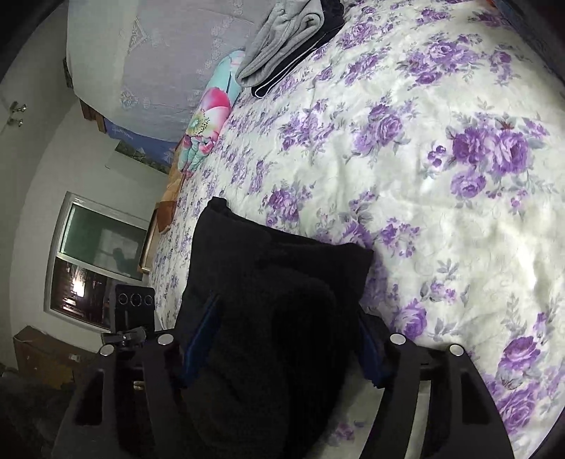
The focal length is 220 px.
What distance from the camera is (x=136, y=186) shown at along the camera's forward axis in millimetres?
1648

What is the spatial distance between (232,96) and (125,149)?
1.701 m

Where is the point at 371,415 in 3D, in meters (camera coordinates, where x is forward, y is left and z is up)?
(0.066, -0.038, -0.076)

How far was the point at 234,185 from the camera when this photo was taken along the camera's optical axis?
33.1 centimetres

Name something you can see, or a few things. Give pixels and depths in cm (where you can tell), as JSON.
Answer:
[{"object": "bedspread", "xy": [424, 177], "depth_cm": 8.5}, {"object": "floral pillow", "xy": [208, 117], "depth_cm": 53.8}, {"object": "black pants", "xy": [268, 304]}]

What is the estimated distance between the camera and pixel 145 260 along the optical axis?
5.355ft

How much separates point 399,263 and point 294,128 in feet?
0.618

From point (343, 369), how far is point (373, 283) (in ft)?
0.143

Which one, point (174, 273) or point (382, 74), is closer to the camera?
point (382, 74)

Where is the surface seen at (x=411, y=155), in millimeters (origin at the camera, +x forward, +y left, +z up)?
(94, -67, 44)

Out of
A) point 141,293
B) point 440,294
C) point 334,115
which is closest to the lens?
point 440,294

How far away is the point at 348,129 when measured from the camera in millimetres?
144

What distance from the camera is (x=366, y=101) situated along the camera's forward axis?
0.134 metres

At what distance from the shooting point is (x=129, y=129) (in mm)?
1042

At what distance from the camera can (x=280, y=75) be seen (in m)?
0.338

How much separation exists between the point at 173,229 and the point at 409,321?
825 mm

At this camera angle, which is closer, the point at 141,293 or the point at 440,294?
the point at 440,294

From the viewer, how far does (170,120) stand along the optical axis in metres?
1.013
